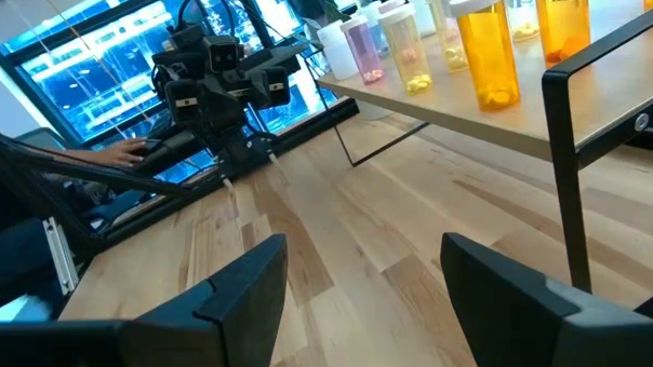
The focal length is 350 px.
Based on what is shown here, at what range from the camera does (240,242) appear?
1.678 ft

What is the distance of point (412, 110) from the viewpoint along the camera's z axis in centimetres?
26.3

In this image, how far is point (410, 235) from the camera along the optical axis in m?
0.371

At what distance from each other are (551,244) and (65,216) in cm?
79.3

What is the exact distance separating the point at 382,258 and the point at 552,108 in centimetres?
25.0

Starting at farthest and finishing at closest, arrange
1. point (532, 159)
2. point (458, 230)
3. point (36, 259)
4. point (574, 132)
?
point (36, 259) > point (532, 159) > point (458, 230) > point (574, 132)

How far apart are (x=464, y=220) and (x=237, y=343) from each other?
0.331 metres

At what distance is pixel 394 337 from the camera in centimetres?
27.8

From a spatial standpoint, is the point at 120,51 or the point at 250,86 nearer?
the point at 250,86

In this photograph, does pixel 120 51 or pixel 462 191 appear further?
pixel 120 51

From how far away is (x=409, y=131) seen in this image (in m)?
0.591

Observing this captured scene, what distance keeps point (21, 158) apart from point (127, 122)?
10.262 feet

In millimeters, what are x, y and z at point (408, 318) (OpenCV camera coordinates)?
(68, 113, 287)

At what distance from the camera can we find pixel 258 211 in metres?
0.573

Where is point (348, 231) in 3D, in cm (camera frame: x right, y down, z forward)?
(2.7, 5.8, 42.3)

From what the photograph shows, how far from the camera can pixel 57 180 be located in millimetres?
693

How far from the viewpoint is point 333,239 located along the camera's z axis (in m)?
0.422

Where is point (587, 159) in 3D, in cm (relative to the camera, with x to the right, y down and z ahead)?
(11.2, -1.0, 14.6)

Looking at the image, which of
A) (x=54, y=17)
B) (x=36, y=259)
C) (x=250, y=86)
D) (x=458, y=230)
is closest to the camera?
(x=458, y=230)

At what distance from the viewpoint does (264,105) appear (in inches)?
22.71

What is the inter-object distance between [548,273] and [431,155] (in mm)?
251

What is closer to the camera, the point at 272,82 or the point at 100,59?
the point at 272,82

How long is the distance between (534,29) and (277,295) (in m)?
0.295
